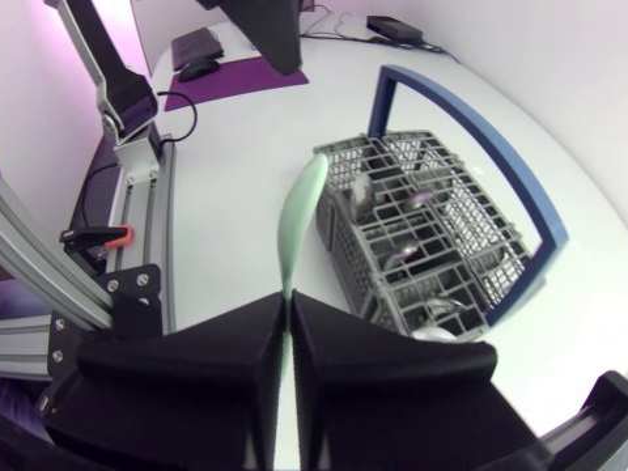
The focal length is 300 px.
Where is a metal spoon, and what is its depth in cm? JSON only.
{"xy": [363, 200], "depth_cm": 22.1}
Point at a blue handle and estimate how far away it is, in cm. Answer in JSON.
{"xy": [395, 73], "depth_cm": 21.6}
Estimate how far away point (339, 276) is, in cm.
32.1
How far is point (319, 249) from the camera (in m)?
0.362
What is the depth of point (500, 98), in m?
0.635
